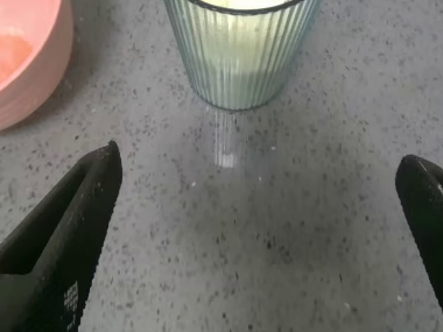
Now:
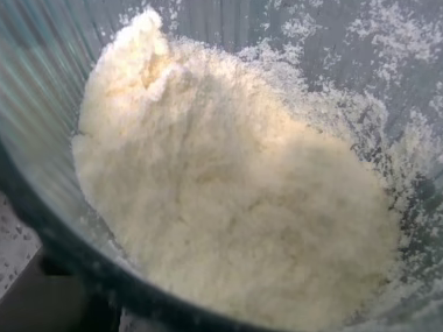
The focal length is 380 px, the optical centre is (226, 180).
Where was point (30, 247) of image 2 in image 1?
[125, 67]
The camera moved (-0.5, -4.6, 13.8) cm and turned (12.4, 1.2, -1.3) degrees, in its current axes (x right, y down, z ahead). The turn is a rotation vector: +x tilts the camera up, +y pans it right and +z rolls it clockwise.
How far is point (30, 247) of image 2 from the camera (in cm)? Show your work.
In image 1: (125, 67)
Lens distortion: small
Corrected for the turn = (125, 67) rotated by (-12.4, -1.2, 1.3) degrees = (122, 150)
Disparity in y = 150 − 247 = -97 px
Pixels from centre = 150 − 180 = -30 px
Depth = (focal length × move down − pixels from centre × move ahead) / disparity = (380 × (-4.6) − (-30) × 13.8) / (-97) = (-1748 − (-414)) / (-97) = -1334 / (-97) = 13.8 cm
